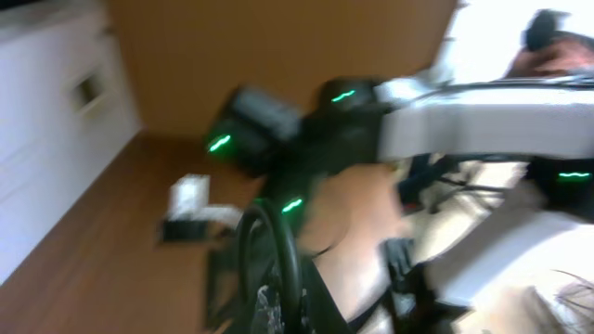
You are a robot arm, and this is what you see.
| sensor-to-pixel 63,50 distance | 25.3 inches |
| real distance pixel 328,286 to pixel 118,186 | 23.3 inches |
| pixel 259,34 ↔ pixel 418,29 distance | 15.4 inches |
| distance pixel 158,290 to pixel 63,50 | 21.6 inches |
| more distant of pixel 259,34 / pixel 158,290 | pixel 259,34 |
